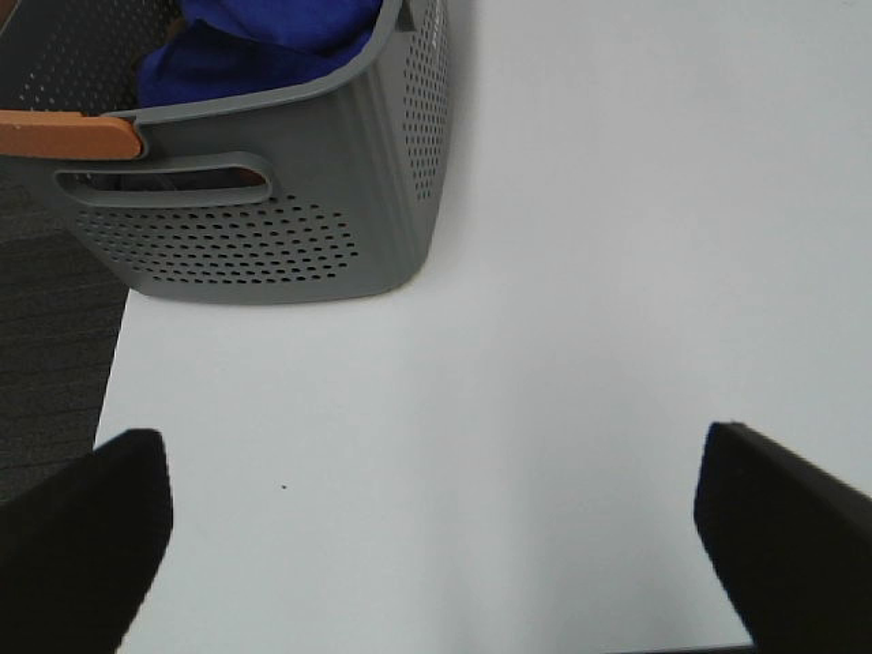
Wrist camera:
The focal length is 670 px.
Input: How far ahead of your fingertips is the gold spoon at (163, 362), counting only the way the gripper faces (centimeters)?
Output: There isn't a gold spoon in this view.
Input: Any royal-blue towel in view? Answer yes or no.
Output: Yes
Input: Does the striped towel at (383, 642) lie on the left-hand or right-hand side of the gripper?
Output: This photo doesn't show any striped towel.
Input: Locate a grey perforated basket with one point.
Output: (300, 218)
